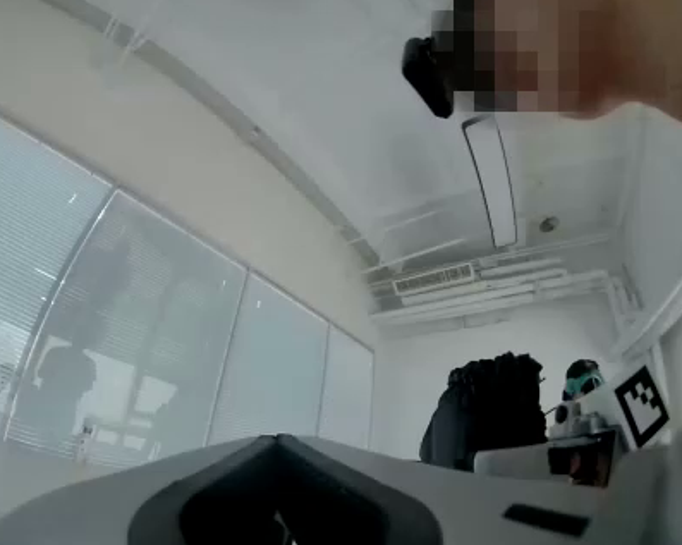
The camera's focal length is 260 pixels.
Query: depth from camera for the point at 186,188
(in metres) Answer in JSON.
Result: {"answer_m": 1.644}
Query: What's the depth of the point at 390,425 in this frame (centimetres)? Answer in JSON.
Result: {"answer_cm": 300.9}
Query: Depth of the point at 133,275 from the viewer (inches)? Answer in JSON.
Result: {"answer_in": 45.5}
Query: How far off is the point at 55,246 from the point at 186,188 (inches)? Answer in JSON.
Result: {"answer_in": 38.9}
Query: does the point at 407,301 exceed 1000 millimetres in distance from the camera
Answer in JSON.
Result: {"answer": true}
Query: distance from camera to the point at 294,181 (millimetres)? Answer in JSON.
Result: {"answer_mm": 2808}
